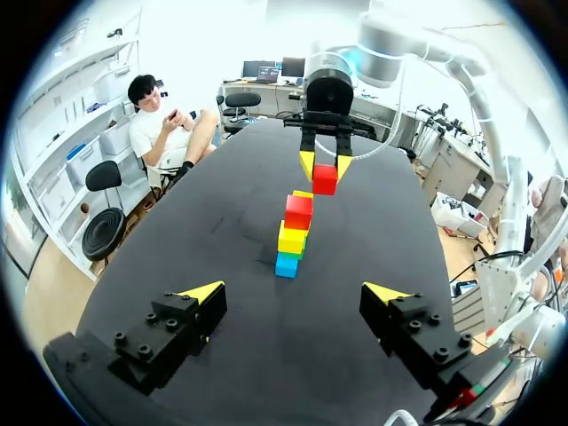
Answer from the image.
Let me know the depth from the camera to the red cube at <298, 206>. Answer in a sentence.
The depth of the red cube at <298, 206> is 218 millimeters.

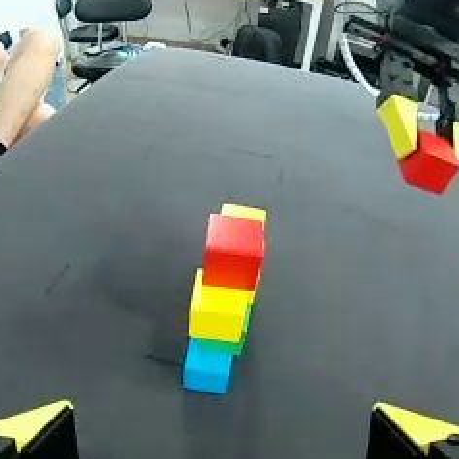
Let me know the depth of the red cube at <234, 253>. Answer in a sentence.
The depth of the red cube at <234, 253> is 211 millimeters.

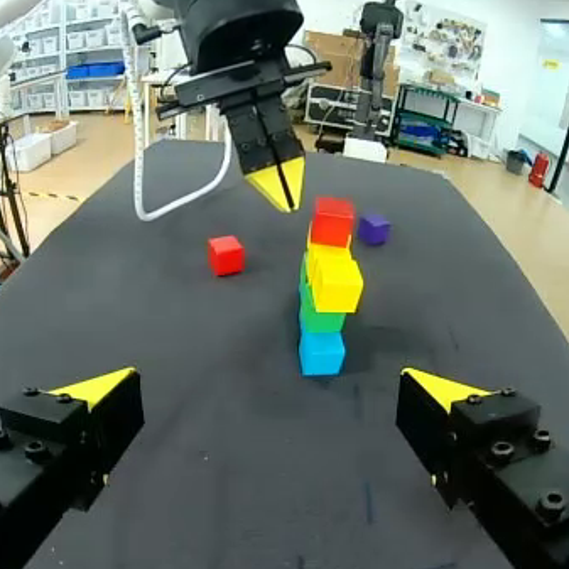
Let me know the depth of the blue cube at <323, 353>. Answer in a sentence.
The depth of the blue cube at <323, 353> is 272 millimeters.

